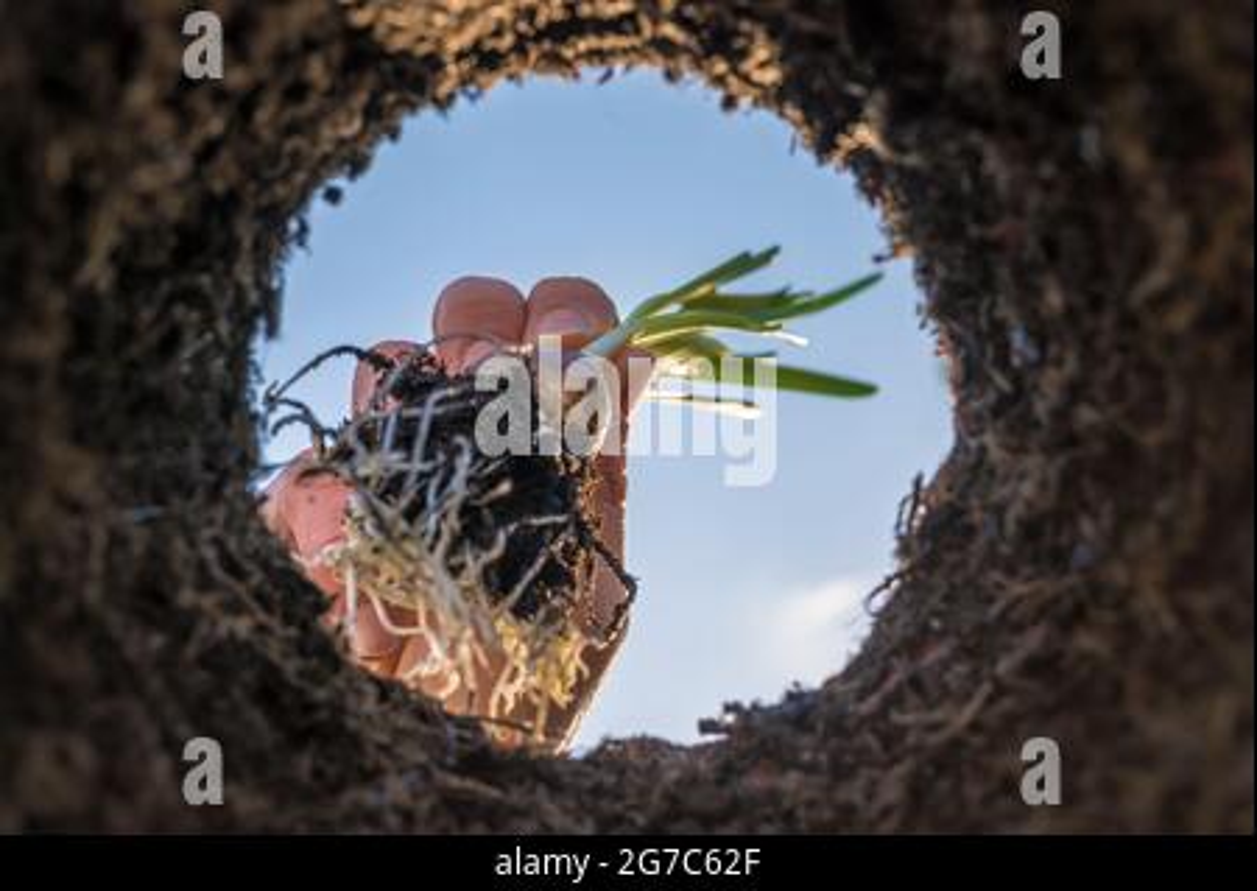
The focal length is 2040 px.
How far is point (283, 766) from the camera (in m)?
0.302
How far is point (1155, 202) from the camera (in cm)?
26.5
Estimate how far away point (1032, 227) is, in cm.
28.4
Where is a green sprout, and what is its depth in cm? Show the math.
Location: (730, 311)
Edge pixels: (593, 342), (875, 283)
Span in the image = √((875 − 593)² + (342 − 283)²) = 288 px
Actual span ≈ 6.5 cm
Depth = focal length × actual span ÷ span in the image = 2040 × 6.5 ÷ 288 = 46.0 cm
